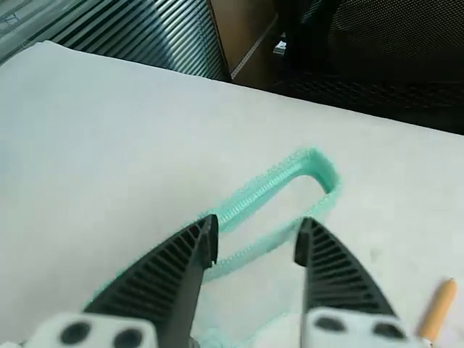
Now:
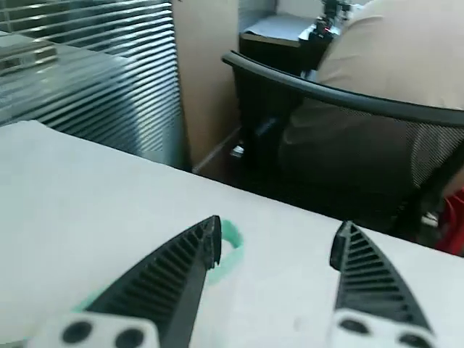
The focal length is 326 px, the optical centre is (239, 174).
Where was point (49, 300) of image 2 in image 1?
[97, 242]
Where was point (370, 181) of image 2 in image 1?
[452, 68]
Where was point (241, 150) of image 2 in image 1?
[283, 45]
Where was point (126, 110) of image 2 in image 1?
[147, 13]
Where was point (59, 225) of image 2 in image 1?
[95, 160]
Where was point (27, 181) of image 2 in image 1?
[54, 113]
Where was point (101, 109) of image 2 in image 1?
[119, 16]
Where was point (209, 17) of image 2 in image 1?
out of view
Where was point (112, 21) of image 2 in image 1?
out of view
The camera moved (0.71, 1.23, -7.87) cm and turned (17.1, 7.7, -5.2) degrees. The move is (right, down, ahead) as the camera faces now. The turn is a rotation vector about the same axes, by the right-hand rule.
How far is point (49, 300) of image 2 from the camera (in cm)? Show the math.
Same point in image 1: (97, 242)
Lens distortion: small
With the camera's turn undone = (97, 242) rotated by (-17.1, -7.7, 5.2) degrees = (8, 345)
Disparity in y = 345 - 300 = 45 px
Pixels from centre = 345 - 174 = 171 px
Depth = (focal length * move down - pixels from centre * move ahead) / disparity = (326 * 1.23 - 171 * (-7.87)) / 45 = (400.98 - (-1345.77)) / 45 = 1746.75 / 45 = 38.8 cm
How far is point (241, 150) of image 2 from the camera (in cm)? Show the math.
Same point in image 1: (283, 45)
Lens distortion: small
With the camera's turn undone = (283, 45) rotated by (-17.1, -7.7, 5.2) degrees = (244, 151)
Disparity in x = 244 - 241 = 3 px, too small to triangulate
Depth by eye: about 88.2 cm
